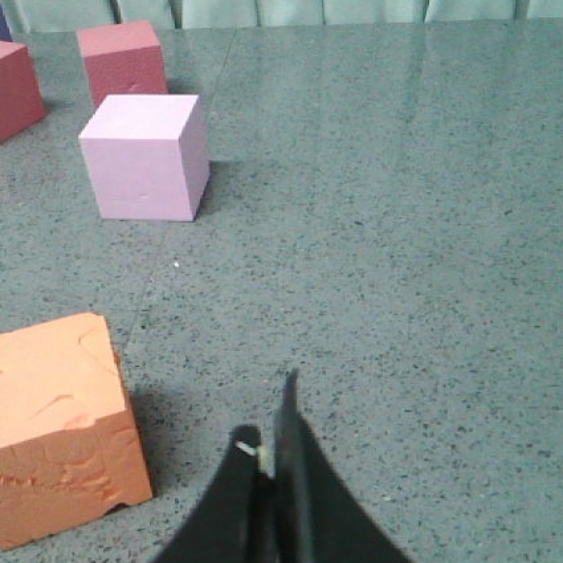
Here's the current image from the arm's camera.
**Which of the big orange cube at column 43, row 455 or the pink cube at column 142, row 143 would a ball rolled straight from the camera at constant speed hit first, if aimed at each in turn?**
the big orange cube

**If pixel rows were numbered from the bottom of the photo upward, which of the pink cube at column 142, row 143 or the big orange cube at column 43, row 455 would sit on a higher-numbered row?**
the pink cube

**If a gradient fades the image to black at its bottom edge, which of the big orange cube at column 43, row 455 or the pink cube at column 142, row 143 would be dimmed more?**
the big orange cube

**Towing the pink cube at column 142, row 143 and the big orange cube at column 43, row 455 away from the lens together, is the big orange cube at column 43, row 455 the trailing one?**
yes

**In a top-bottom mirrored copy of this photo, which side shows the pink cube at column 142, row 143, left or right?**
left

